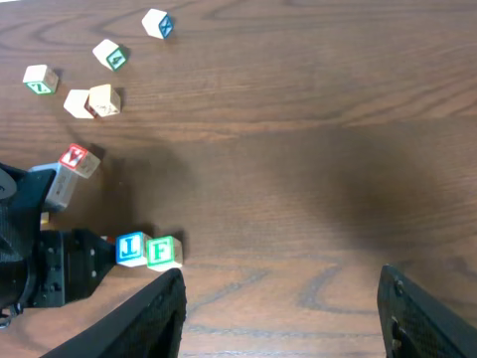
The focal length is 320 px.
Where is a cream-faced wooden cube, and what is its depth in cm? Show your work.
Pixel: (41, 80)
Edges: (40, 65), (40, 93)
Size in pixels = 93 - 65 = 28 px
Physical size ≈ 4.2 cm
Distance from the camera = focal length × physical size / size in pixels = 320 × 4.2 / 28 = 48.0 cm
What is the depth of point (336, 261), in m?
0.361
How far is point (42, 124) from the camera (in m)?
0.473
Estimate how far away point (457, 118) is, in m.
0.421
